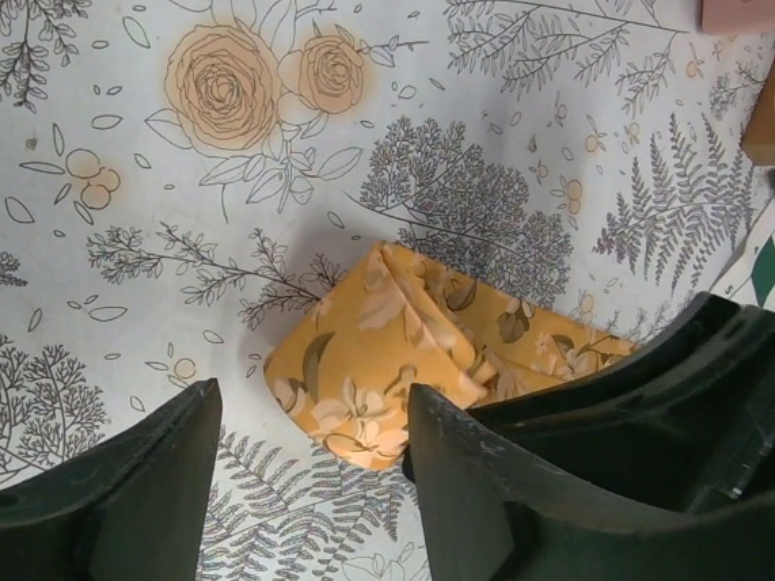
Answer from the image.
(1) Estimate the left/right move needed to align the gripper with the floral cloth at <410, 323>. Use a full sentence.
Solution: The left-right offset of the floral cloth at <410, 323> with respect to the end effector is 3.0 cm right.
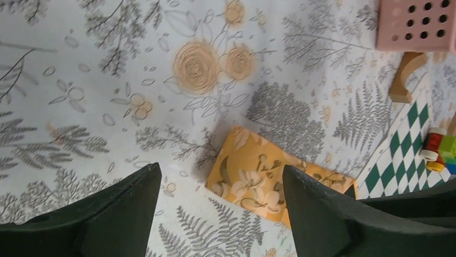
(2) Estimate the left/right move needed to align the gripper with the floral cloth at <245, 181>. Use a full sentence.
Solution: The left-right offset of the floral cloth at <245, 181> with respect to the end effector is 1.8 cm right.
